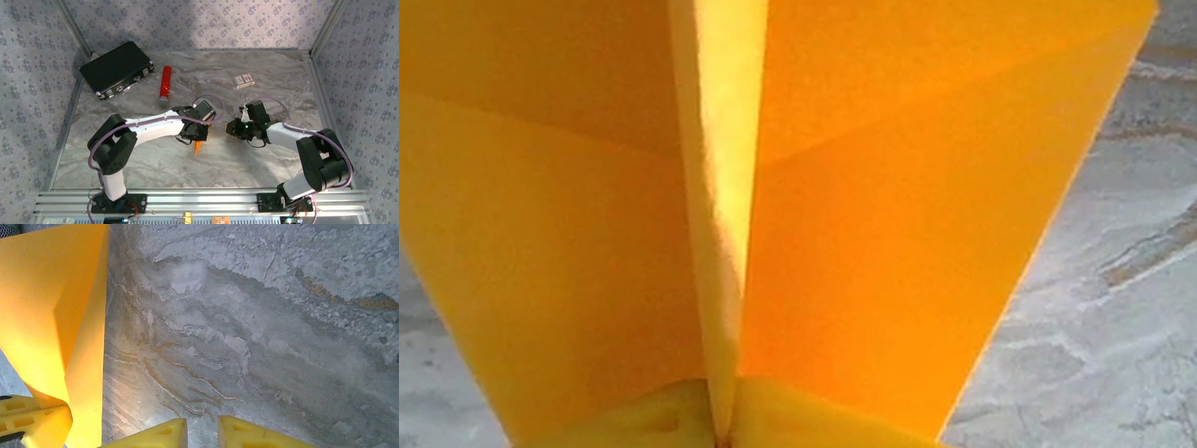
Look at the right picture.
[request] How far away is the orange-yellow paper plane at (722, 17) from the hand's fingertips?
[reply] 48 mm
